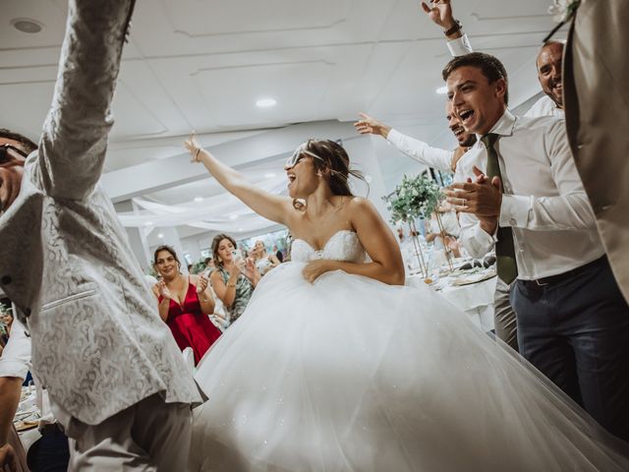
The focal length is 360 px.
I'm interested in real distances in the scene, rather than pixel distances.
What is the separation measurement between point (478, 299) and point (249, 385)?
276cm

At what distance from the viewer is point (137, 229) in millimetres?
7105

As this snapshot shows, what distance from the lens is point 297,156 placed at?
201cm

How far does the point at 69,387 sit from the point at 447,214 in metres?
6.12

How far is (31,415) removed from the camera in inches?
117

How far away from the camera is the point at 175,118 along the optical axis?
17.3ft

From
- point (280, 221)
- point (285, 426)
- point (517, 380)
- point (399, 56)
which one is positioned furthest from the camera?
point (399, 56)

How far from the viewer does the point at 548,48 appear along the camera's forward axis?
7.31ft

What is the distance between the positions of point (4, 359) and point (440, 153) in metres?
3.08

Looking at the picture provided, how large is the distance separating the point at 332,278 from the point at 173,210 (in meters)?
6.53

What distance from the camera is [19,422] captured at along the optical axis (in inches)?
111

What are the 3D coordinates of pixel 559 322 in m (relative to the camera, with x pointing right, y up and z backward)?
(0.92, -0.32, -1.35)

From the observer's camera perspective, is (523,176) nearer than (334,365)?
No

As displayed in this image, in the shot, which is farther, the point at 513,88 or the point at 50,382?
the point at 513,88

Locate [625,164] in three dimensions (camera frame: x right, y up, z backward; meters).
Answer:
(0.56, 0.13, -0.65)

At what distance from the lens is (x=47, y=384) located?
861mm

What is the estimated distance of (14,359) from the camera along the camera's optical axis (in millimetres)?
1650

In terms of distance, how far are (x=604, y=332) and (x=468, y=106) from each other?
1011 millimetres

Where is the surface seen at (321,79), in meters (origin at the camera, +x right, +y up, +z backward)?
(0.10, 2.22, -5.09)

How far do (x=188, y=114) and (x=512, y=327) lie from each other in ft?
16.2

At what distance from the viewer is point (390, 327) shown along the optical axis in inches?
50.5

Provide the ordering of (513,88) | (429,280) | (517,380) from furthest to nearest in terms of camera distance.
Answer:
(513,88) > (429,280) > (517,380)

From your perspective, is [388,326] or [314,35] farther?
[314,35]
